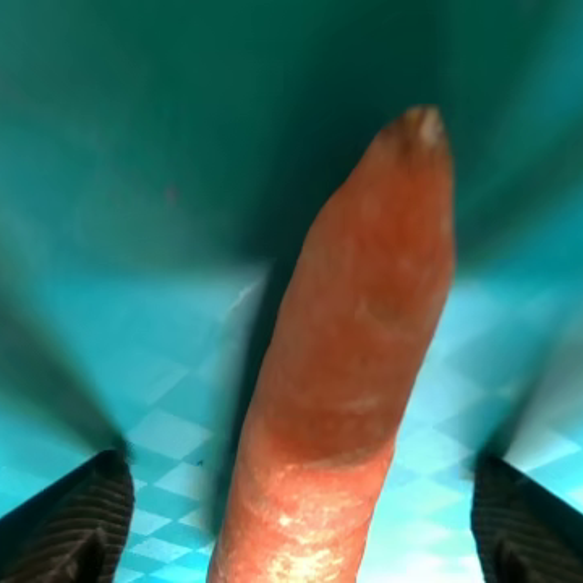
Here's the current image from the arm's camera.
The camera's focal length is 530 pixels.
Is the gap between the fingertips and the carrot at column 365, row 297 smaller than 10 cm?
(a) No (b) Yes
b
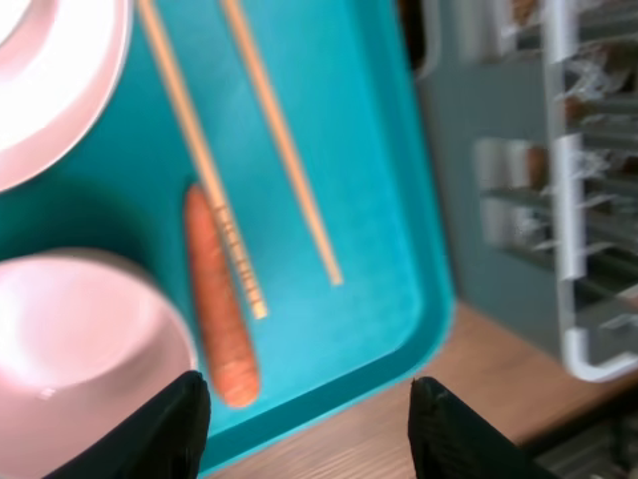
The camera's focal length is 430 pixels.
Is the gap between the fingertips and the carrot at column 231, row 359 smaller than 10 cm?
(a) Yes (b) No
b
